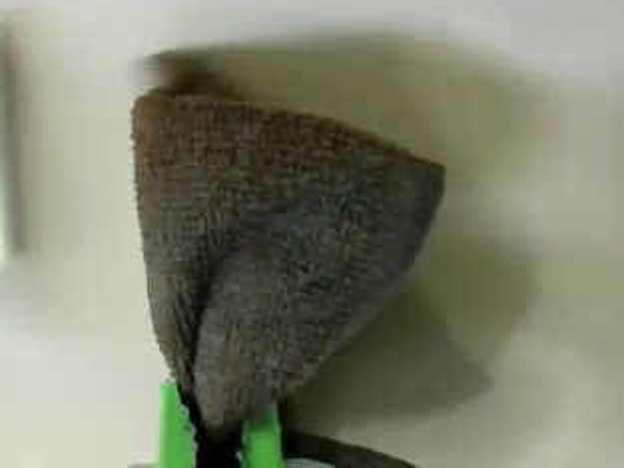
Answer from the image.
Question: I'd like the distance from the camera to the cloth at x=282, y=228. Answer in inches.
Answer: approximately 5.0 inches

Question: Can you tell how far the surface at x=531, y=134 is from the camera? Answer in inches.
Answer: approximately 7.9 inches

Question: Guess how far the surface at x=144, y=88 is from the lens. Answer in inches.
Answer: approximately 9.9 inches

